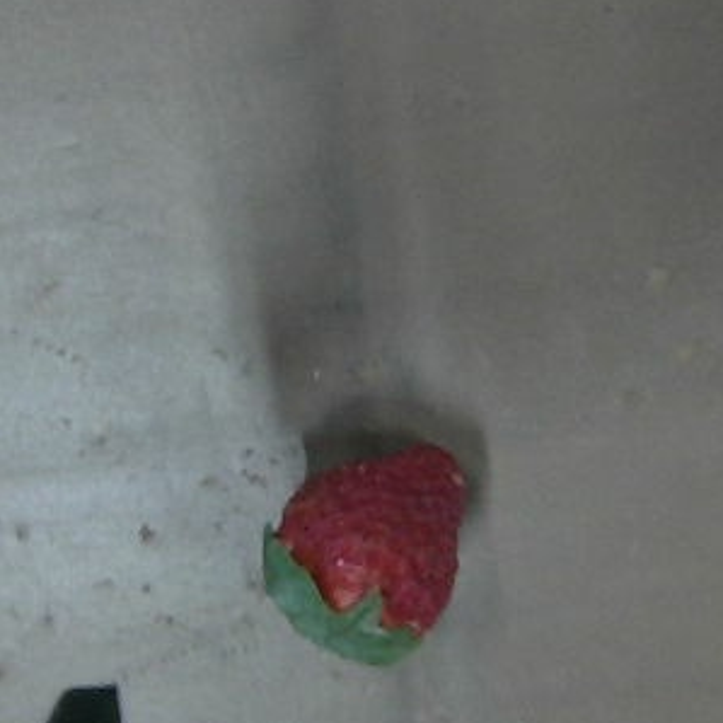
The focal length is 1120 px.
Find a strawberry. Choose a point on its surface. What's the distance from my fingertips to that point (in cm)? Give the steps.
Where the fingertips would meet: pixel (432, 722), depth ≈ 16.0 cm
Strawberry: pixel (361, 545), depth ≈ 17.1 cm
Forward = object depth - fingertip depth = 17.1 - 16.0 = 1.1 cm
Right of the fingertips ≈ -1.0 cm
Down from the fingertips ≈ -2.3 cm
Total distance = sqrt(forward^2 + right^2 + down^2) = sqrt(1.1^2 + (-1.0)^2 + (-2.3)^2) = 2.7 cm
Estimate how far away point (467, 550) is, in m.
0.199
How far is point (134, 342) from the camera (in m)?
0.189
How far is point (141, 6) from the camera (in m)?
0.174
